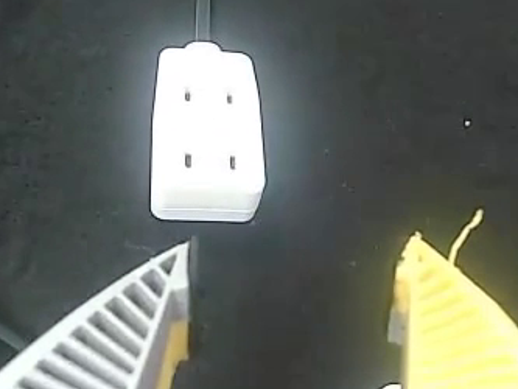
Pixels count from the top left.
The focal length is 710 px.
Compared to 0.6 inches, is the white two-socket outlet at (209, 154) wider? True or false?
True.
Estimate the camera's range to the white two-socket outlet at (209, 154). [inches]
7.5 inches.
